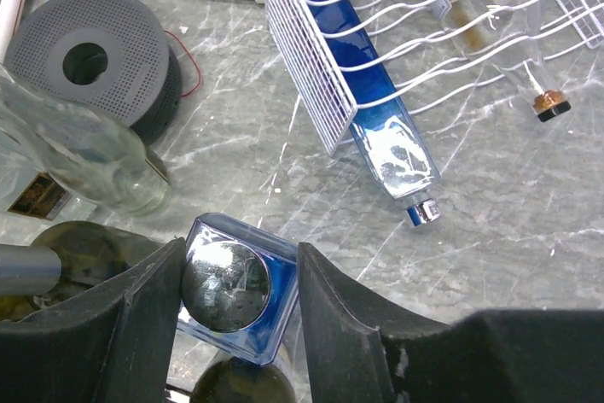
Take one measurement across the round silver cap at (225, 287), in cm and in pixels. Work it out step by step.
Actual span ~ 3.3 cm
Edge pixels: (225, 242), (225, 331)
Span in the image = 331 - 242 = 89 px
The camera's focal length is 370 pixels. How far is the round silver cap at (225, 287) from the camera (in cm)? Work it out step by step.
Depth = focal length * actual span / span in the image = 370 * 3.3 / 89 = 13.7 cm
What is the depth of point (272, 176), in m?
0.46
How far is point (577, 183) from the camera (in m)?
0.44
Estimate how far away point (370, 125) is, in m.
0.39
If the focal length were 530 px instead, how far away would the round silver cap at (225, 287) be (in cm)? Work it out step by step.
Depth = focal length * actual span / span in the image = 530 * 3.3 / 89 = 19.7 cm
